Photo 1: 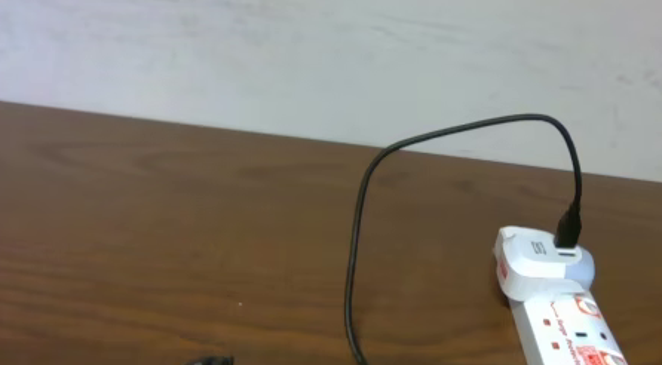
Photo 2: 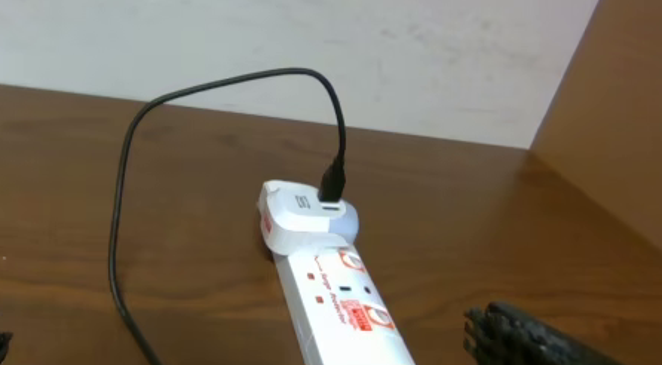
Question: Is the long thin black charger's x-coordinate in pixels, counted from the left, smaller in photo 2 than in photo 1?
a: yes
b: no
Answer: a: yes

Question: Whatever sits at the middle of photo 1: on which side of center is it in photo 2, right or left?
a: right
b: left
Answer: b: left

